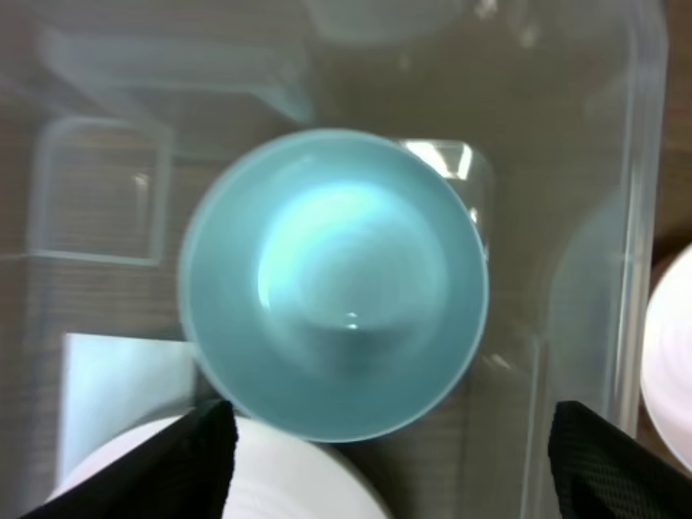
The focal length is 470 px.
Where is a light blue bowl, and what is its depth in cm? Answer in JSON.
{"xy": [333, 278], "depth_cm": 21.8}
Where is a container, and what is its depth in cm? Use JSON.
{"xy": [103, 98], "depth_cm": 24.5}
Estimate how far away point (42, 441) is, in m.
0.254
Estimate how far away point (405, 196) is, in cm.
20.3
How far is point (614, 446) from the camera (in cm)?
7.1
